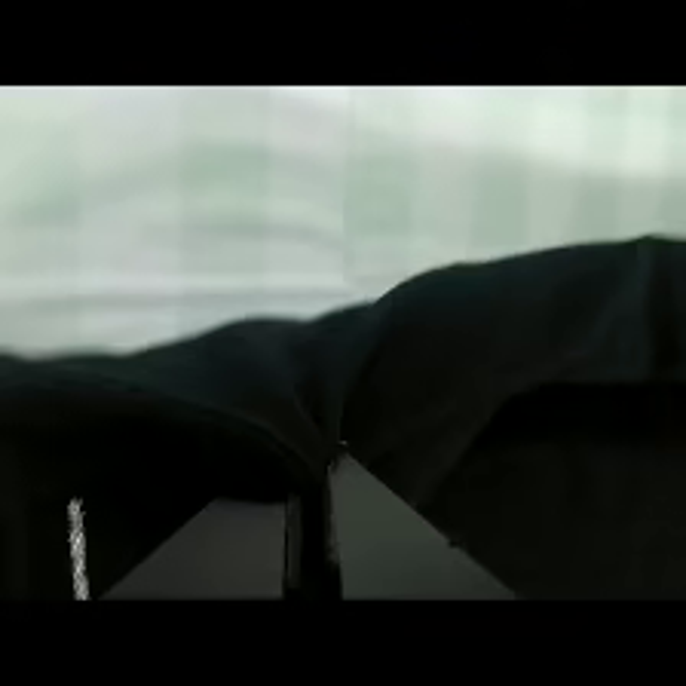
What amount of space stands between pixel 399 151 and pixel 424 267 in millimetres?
57

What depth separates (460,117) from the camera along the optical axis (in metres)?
0.358

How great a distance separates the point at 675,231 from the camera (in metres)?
0.460

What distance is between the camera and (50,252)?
0.267 metres

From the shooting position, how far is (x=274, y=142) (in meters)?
0.308

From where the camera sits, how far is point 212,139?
29.4 cm

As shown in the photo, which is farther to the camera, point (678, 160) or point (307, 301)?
point (678, 160)

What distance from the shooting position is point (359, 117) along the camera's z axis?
0.328 metres

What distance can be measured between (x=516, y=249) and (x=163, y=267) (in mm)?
195

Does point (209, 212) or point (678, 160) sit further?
point (678, 160)

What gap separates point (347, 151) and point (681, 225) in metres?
0.254

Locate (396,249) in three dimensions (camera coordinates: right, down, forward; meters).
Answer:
(0.037, -0.050, 0.349)

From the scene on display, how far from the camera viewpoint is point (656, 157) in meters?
0.441

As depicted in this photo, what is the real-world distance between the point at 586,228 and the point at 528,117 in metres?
0.076

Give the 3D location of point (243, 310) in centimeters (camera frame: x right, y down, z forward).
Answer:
(-3.2, -1.9, 31.1)

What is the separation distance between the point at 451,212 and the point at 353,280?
6.6 centimetres

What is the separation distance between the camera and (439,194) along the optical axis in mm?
358

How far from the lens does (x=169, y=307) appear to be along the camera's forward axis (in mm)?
294

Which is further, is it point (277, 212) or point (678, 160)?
point (678, 160)

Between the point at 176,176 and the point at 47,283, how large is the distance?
65 mm

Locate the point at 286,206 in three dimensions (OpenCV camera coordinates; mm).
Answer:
(-14, -64, 315)
